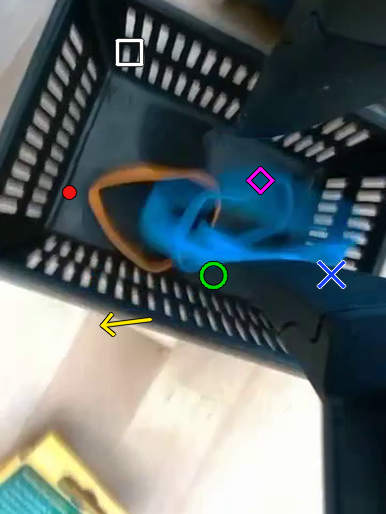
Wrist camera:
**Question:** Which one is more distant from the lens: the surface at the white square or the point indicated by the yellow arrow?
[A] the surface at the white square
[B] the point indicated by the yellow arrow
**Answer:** [B]

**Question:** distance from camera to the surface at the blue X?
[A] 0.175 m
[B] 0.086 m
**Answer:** [B]

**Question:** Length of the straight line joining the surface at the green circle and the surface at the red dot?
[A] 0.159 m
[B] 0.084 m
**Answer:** [B]

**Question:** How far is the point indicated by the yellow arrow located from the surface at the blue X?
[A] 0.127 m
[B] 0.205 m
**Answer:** [A]

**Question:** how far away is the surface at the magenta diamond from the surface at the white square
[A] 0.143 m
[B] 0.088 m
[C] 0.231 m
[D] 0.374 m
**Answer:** [B]

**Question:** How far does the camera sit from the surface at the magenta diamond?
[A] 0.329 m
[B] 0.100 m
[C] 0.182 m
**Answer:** [C]

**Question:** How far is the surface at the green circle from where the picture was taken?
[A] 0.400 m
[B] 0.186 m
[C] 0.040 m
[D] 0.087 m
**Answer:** [B]

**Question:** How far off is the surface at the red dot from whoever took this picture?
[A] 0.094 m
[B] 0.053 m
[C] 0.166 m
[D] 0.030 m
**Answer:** [C]

